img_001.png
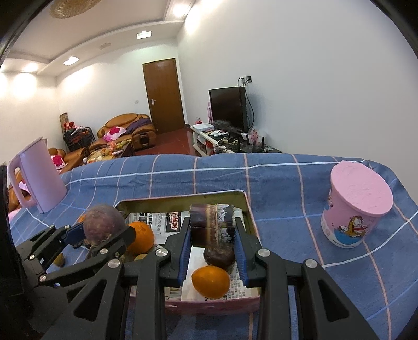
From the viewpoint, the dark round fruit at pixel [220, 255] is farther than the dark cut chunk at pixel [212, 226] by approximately 5.5 cm.
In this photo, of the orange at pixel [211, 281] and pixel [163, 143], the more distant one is pixel [163, 143].
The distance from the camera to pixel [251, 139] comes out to 133.4 cm.
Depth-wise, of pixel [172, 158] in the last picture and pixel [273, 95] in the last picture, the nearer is pixel [172, 158] in the last picture.
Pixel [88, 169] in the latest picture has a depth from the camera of 35.9 cm.
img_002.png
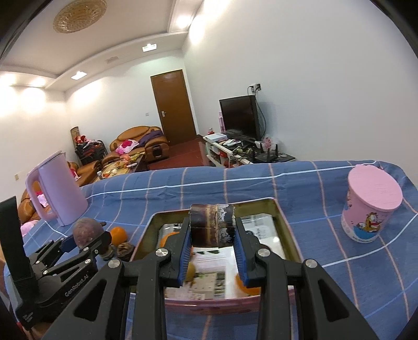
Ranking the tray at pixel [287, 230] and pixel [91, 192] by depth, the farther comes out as pixel [91, 192].
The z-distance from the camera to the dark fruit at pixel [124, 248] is 22.2 cm.
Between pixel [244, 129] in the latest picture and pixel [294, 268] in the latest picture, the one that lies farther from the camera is pixel [244, 129] in the latest picture.
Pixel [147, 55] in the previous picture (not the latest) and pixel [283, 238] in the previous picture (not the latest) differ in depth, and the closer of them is pixel [283, 238] in the previous picture (not the latest).
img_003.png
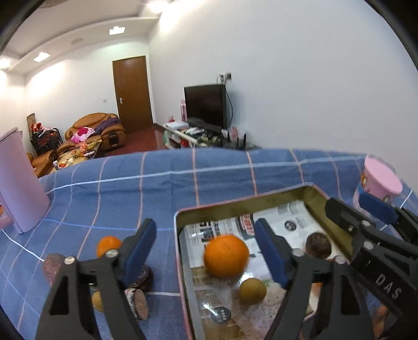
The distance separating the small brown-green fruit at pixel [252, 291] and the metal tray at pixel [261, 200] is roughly 11.6 cm.
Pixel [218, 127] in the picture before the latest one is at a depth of 280.8 cm.
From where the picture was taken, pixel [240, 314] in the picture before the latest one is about 12.8 cm away.
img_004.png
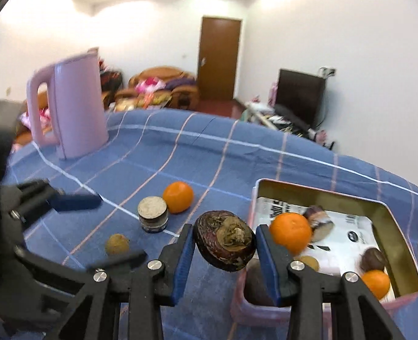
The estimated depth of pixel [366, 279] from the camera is 11.0 cm.
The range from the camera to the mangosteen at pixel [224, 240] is 10.0 cm.
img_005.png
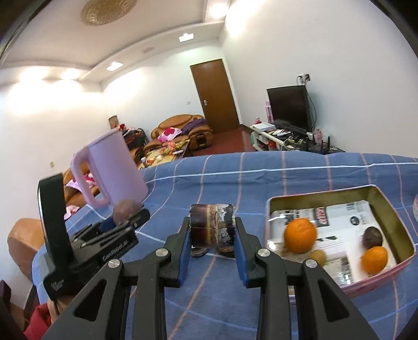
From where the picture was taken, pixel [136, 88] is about 351.4 cm away.
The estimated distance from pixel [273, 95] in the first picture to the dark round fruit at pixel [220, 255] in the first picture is 132.4 cm.
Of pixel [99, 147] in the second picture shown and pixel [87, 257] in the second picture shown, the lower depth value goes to pixel [87, 257] in the second picture shown.
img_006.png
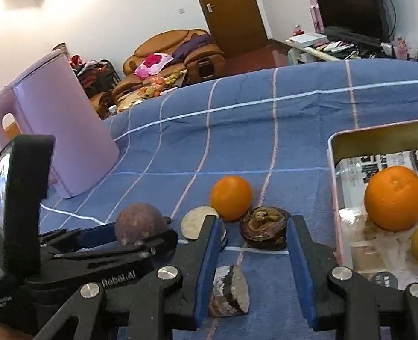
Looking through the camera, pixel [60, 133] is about 35.1 cm away.
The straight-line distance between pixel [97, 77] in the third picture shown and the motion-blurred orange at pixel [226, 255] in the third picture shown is 442.4 cm.
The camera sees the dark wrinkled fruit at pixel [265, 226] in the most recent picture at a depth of 18.5 cm.
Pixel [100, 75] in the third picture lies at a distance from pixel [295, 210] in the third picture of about 443.4 cm.
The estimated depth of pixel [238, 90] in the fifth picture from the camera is 337.8 cm.
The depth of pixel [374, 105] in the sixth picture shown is 22.2 cm.
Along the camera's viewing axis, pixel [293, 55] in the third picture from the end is 170.0 cm out.
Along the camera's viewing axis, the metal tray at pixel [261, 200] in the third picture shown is 19.9 cm out.
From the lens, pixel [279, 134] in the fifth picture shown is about 160.0 cm away.
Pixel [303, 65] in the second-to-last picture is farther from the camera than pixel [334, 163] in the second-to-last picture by 82.4 cm.
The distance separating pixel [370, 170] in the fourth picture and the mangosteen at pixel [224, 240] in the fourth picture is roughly 29.2 cm.
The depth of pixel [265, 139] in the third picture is 124.4 cm.
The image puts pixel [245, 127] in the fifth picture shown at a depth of 408.9 cm.
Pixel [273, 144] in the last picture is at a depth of 27.8 cm.
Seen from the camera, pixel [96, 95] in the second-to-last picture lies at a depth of 320.0 cm.
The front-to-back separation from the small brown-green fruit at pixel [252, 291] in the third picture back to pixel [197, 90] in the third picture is 145.7 cm.
